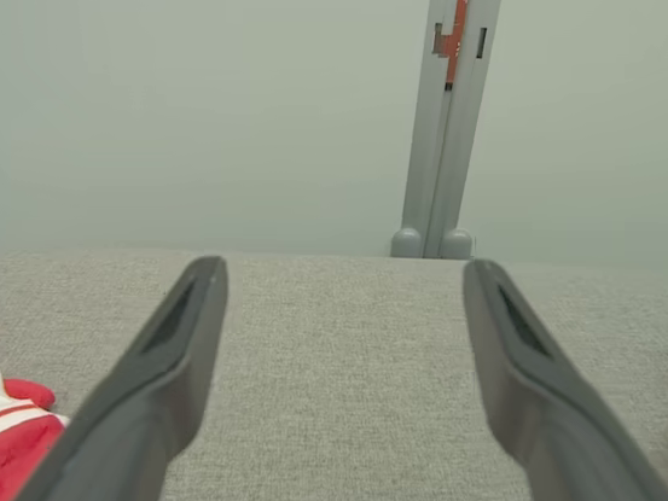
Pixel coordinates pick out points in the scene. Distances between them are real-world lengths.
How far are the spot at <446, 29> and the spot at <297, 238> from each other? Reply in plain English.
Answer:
About 31.3 centimetres, straight-line.
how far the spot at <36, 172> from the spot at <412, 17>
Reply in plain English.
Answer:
~48.7 centimetres
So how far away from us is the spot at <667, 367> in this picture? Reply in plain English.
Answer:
Close to 33.4 centimetres.
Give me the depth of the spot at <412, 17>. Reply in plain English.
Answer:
Estimated at 66.3 centimetres.
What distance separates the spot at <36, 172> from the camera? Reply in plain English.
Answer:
Estimated at 71.6 centimetres.
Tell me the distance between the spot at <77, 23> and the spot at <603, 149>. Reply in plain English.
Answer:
Close to 64.3 centimetres.
